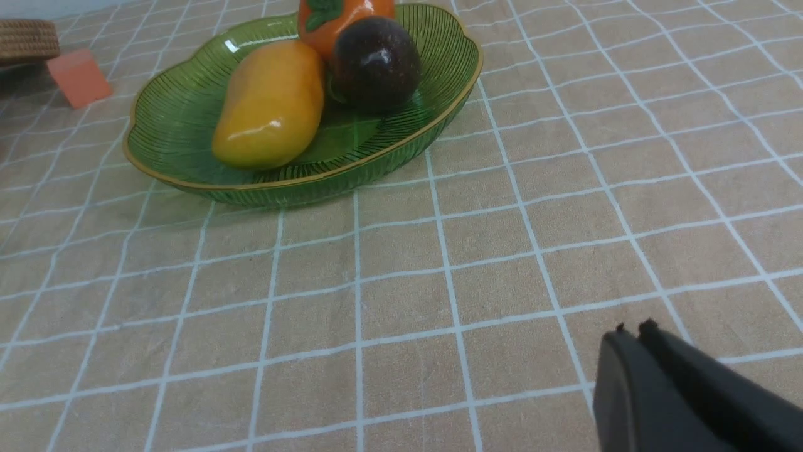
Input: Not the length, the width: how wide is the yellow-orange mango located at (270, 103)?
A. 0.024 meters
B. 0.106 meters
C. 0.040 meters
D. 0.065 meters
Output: D.
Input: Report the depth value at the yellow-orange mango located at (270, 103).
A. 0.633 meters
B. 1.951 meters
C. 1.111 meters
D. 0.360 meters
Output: D.
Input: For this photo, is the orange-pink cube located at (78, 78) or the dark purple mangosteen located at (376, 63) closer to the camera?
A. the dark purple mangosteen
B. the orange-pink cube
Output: A.
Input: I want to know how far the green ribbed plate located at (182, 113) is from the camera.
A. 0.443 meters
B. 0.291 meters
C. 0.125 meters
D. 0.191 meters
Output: A.
